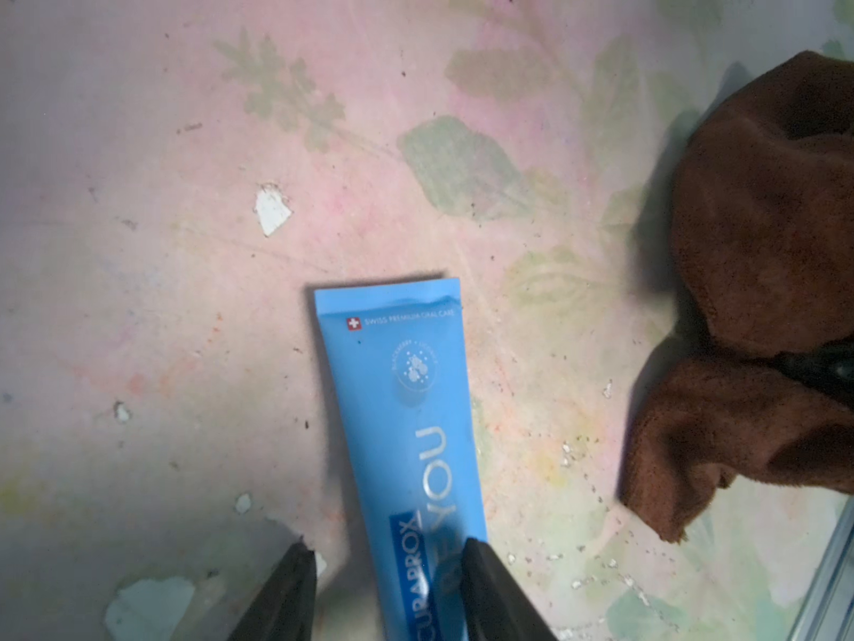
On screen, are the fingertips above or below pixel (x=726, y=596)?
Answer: above
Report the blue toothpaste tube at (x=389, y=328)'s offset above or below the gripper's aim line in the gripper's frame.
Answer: up 46 mm
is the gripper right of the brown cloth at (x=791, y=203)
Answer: no
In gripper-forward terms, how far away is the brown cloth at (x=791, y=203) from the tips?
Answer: 66 mm
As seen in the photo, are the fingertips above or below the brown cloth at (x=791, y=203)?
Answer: below
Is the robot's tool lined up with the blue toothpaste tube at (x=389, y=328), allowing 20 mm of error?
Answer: no
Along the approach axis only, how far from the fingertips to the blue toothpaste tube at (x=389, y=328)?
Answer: 25 mm
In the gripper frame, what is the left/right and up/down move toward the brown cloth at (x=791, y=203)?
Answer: right 138 mm; up 71 mm
